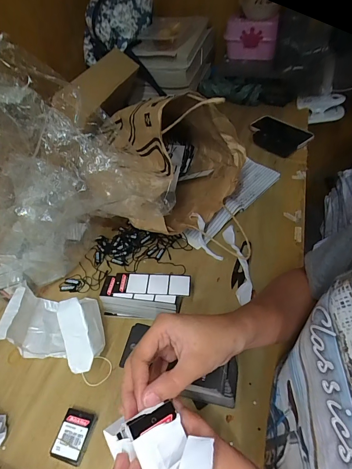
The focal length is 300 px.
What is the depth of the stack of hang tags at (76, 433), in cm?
37.3
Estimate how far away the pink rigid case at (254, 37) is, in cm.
91.3
